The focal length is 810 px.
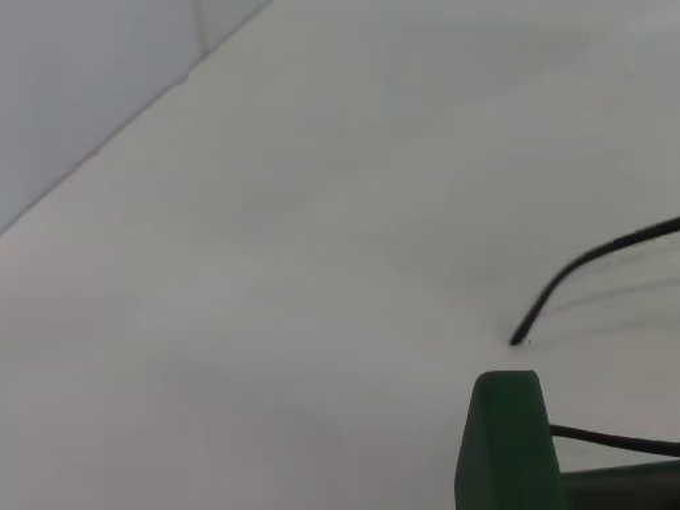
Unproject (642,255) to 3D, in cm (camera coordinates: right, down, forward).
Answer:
(14.8, 0.0, 39.7)

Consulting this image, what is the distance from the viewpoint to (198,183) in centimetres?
47.7

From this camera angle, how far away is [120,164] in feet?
1.64

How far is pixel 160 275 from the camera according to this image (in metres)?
0.42

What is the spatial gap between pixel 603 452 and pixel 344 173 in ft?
0.73

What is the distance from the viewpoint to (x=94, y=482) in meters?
0.33

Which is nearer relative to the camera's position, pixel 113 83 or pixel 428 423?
pixel 428 423

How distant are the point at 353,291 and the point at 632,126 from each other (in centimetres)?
21.2

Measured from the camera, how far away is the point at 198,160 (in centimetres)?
49.6

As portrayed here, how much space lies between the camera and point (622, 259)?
1.299 feet

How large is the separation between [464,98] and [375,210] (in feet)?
0.42

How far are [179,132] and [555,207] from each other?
242 mm

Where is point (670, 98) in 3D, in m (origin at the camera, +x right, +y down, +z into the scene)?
(0.205, -0.097, 0.503)

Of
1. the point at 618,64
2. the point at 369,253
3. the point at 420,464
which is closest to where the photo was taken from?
the point at 420,464

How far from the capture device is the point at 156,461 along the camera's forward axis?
0.33 meters

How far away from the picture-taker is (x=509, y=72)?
0.55 meters

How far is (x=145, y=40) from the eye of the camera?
1.704ft

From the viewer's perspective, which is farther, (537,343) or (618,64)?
(618,64)

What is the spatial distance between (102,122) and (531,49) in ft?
0.97

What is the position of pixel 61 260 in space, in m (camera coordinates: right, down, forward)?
(-0.147, 0.003, 0.434)

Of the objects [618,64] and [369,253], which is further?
[618,64]

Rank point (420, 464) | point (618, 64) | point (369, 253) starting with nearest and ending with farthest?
1. point (420, 464)
2. point (369, 253)
3. point (618, 64)

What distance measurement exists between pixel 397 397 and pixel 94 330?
0.15 metres
